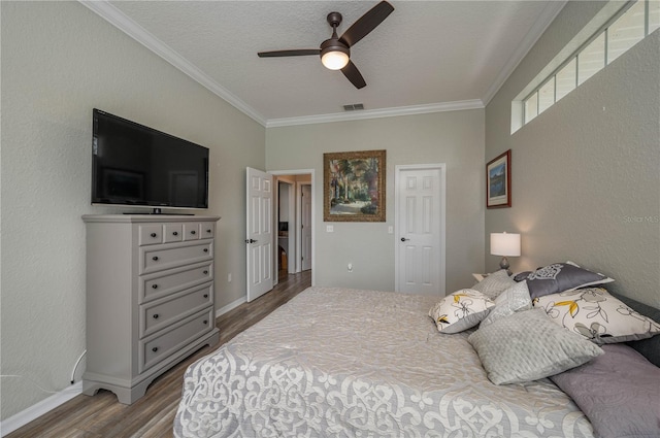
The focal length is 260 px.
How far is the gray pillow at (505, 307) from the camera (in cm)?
143.3
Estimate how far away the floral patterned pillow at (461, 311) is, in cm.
153.7
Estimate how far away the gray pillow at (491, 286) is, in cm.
181.6
